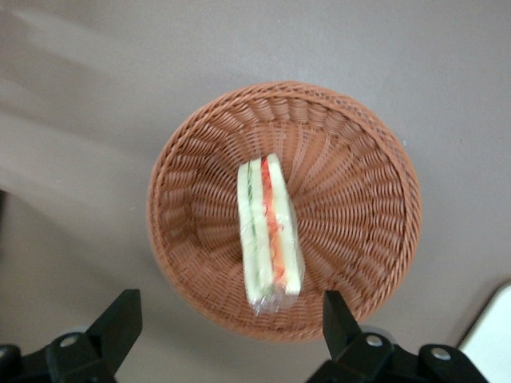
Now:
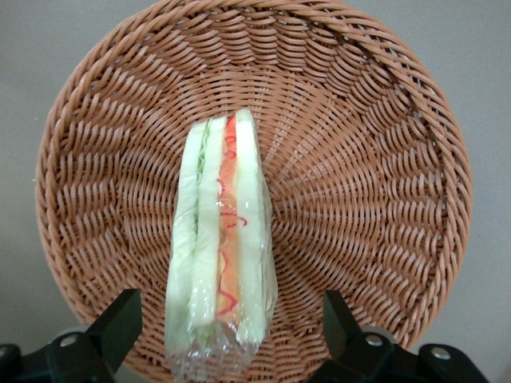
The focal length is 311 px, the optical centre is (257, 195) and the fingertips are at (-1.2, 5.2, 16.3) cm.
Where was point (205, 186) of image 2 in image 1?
[255, 208]
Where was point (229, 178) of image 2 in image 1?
[269, 201]
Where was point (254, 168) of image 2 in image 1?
[284, 195]
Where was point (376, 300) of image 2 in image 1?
[370, 265]
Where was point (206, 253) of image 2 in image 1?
[263, 248]
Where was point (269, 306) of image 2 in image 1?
[302, 273]
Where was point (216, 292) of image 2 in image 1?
[272, 269]
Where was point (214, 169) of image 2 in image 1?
[259, 196]
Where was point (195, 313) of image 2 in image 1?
[263, 280]
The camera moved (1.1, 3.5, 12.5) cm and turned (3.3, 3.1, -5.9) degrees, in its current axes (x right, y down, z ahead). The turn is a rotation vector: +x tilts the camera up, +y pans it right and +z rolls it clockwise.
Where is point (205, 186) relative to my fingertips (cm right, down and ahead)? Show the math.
Match in image 1: (255, 208)
Lens distortion: small
Without the rotation = (255, 208) rotated by (-3.3, -3.1, 5.9) degrees = (236, 225)
Shift in y = 225 − 186 = 39 px
Pixels from centre = 225 − 195 = 30 px
Depth = (focal length × move down − pixels from centre × move ahead) ÷ shift = (311 × 3.5 − 30 × 12.5) ÷ 39 = (1088.5 − 375) ÷ 39 = 713.5 ÷ 39 = 18.3 cm
Right of the camera = (x − centre x) × depth ÷ focal length = (205 − 257) × 18.3 ÷ 311 = -3.1 cm
Down from the camera = (y − centre y) × depth ÷ focal length = (186 − 195) × 18.3 ÷ 311 = -0.5 cm
From the fingertips = (right, down, depth) − fingertips = (-3.1, -0.5, 18.3) − (-1.2, 5.2, 16.3) = (-1.9, -5.7, 2.0) cm
Is that point where the fingertips would close? no
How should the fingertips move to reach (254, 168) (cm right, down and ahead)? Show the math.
Match in image 1: (284, 195)
Lens distortion: small
Without the rotation = (284, 195) rotated by (-3.3, -3.1, 5.9) degrees = (266, 215)
Shift in y = 215 − 168 = 47 px
Pixels from centre = 215 − 195 = 20 px
Depth = (focal length × move down − pixels from centre × move ahead) ÷ shift = (311 × 3.5 − 20 × 12.5) ÷ 47 = (1088.5 − 250) ÷ 47 = 838.5 ÷ 47 = 17.8 cm
Right of the camera = (x − centre x) × depth ÷ focal length = (254 − 257) × 17.8 ÷ 311 = -0.2 cm
Down from the camera = (y − centre y) × depth ÷ focal length = (168 − 195) × 17.8 ÷ 311 = -1.5 cm
From the fingertips = (right, down, depth) − fingertips = (-0.2, -1.5, 17.8) − (-1.2, 5.2, 16.3) = (1.0, -6.7, 1.5) cm
Is that point where the fingertips would close? no
